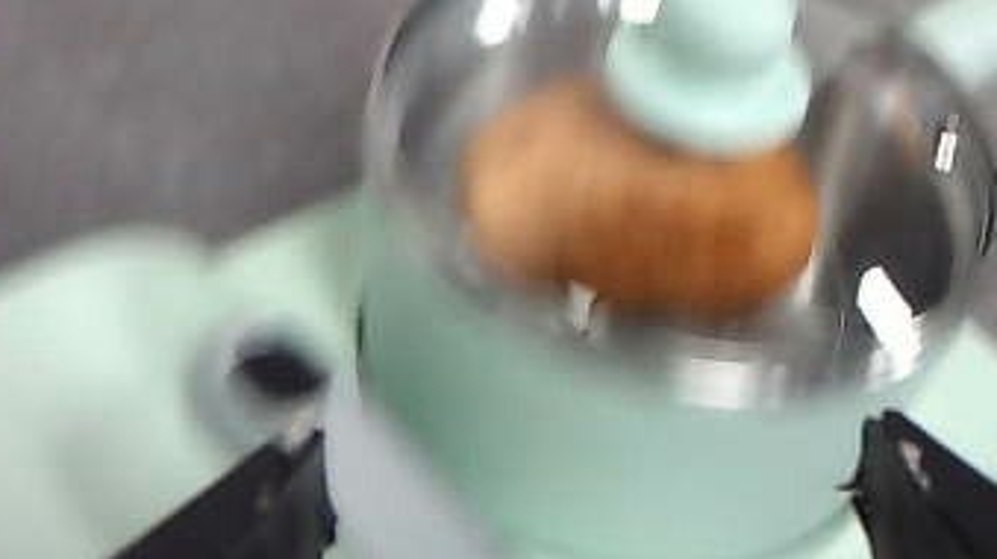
Along the gripper's pointing direction, would the orange-brown potato seen at [630, 204] lie beyond a 33 cm advance?
nope
Where's the lid seen at [716, 57] relative to the claw, left or right?
right
Could you estimate how far the pot seen at [607, 448] is from the fingertips of the gripper (cm)? Leave out the unit.
17.6
Does the TCP fall short of the lid seen at [716, 57] after 27 cm along its heading?
nope
